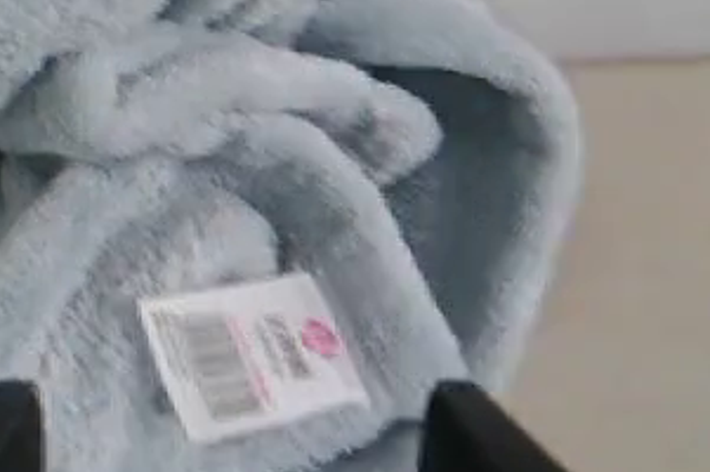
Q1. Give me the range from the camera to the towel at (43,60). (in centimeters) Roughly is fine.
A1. About 23 cm.

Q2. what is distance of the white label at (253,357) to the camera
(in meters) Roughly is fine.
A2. That's 0.23 m.

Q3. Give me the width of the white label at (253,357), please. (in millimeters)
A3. I'd put it at 37 mm.

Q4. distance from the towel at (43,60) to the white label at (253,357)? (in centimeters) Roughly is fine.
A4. 7 cm

